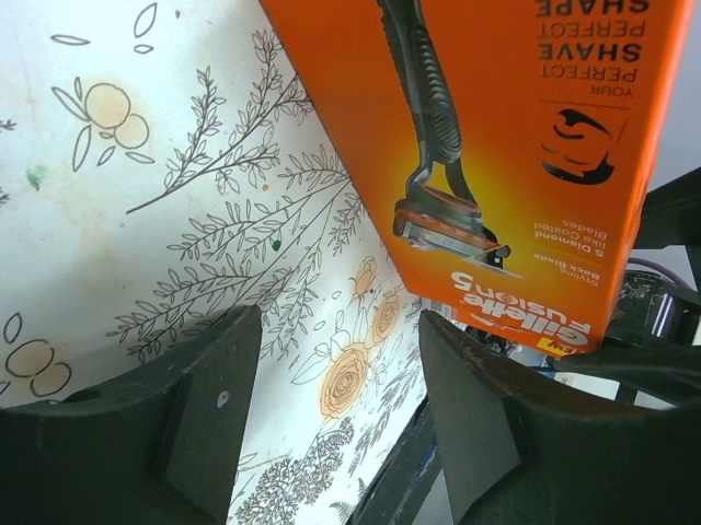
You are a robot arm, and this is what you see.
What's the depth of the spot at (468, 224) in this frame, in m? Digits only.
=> 0.155
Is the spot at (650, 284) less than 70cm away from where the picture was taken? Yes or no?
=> yes
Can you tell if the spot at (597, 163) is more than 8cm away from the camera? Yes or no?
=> yes
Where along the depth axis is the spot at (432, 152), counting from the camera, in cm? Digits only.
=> 13.6
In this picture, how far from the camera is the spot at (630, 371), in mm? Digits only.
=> 169
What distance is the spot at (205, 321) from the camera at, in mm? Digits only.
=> 137
